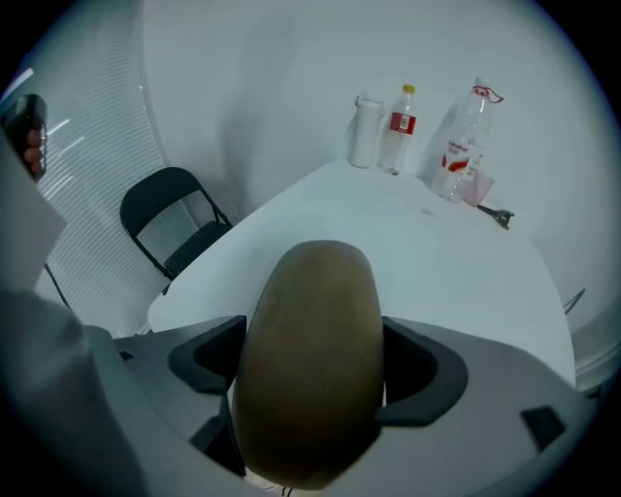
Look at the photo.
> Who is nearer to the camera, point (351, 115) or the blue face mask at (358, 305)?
Can't see any blue face mask
> Point (341, 209) and point (427, 198): which of them is farther from the lens?
point (427, 198)
> Where in the image do you see a white cup, and how far from the camera (in inches)?
(364, 131), 12.4 inches
